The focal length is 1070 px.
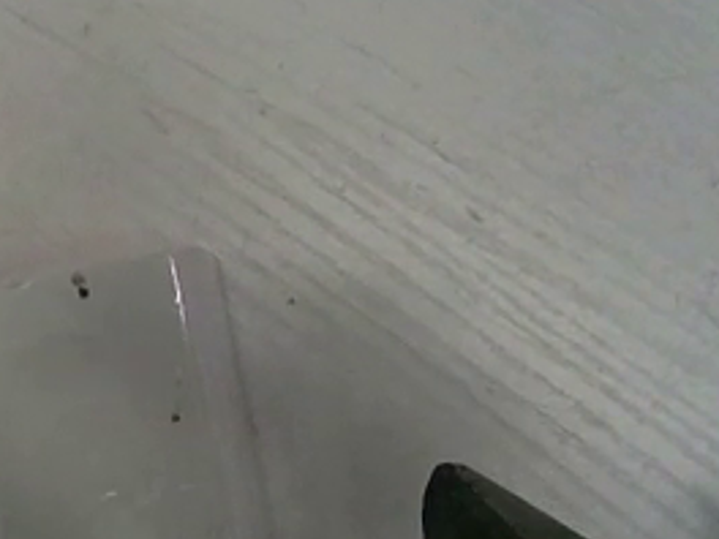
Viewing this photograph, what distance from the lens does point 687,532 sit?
0.675ft

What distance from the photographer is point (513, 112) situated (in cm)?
21.0

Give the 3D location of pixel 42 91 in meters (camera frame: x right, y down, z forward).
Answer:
(-0.063, -0.036, 0.210)

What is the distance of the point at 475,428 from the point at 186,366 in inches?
2.32

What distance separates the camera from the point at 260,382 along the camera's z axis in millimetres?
207

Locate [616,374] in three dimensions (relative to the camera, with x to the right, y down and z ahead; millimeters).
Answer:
(47, 20, 207)

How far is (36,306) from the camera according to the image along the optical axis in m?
0.180

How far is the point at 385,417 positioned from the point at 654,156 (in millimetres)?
69

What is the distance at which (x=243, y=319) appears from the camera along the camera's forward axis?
0.682 feet

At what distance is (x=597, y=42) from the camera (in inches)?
8.30

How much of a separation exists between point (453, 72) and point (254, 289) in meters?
0.055

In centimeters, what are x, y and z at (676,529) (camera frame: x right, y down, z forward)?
(5.8, 4.8, 20.6)

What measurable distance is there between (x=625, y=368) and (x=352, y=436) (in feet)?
0.169

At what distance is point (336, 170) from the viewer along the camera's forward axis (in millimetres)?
209

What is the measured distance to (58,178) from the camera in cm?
20.9

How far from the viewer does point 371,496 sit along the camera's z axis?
0.675 ft

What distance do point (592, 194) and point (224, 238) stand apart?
0.226 feet

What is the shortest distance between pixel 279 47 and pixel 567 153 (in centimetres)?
5.8
